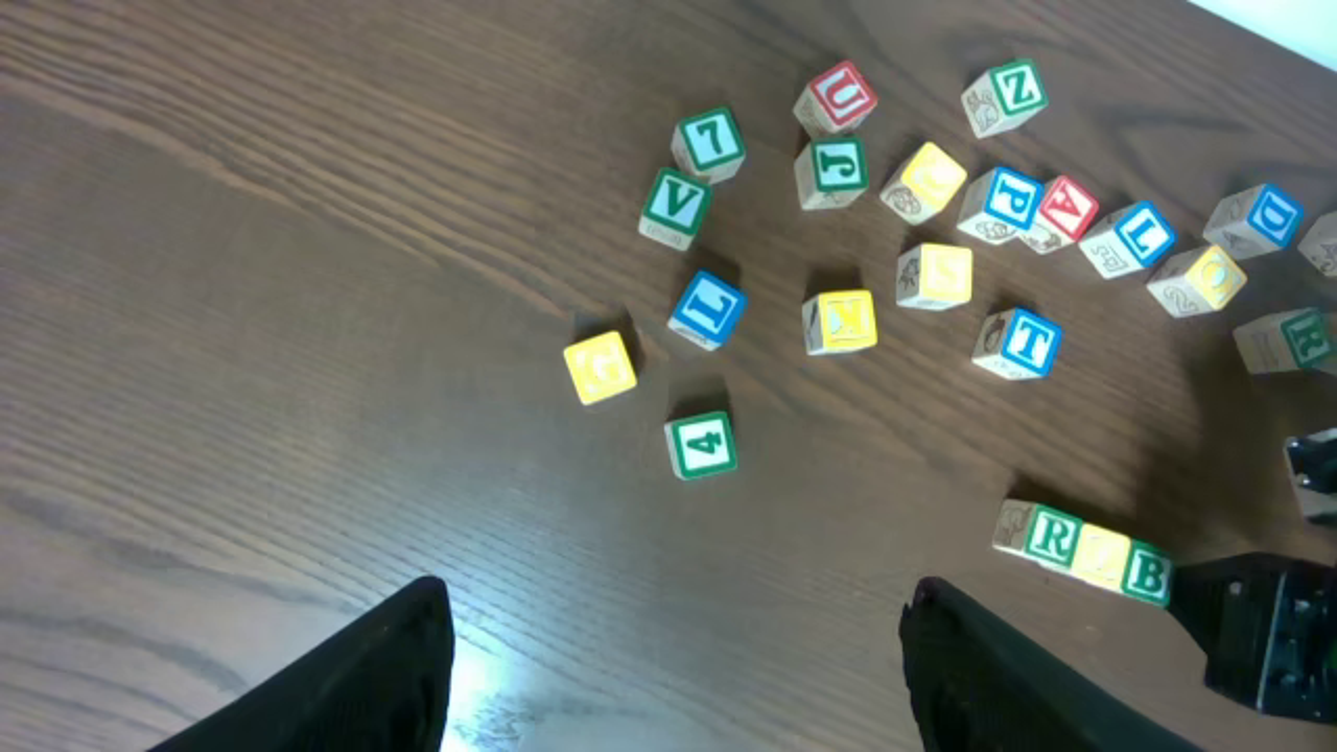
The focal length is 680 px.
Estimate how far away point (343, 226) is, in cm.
36.7
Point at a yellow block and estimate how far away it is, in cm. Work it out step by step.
Position in the image: (934, 176)
Edge pixels: (913, 159), (953, 193)
Size in the image = √((953 - 913)² + (193 - 159)²) = 52 px
True size ≈ 2.9 cm
Depth = focal length × true size / size in the image = 680 × 2.9 / 52 = 37.9 cm
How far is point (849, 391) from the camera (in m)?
0.394
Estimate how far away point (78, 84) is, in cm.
35.7
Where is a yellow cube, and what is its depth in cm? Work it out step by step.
Position in the image: (596, 356)
Edge pixels: (590, 338), (610, 395)
Size in the image = √((610 - 590)² + (395 - 338)²) = 60 px
True size ≈ 3.1 cm
Depth = focal length × true size / size in the image = 680 × 3.1 / 60 = 35.1 cm
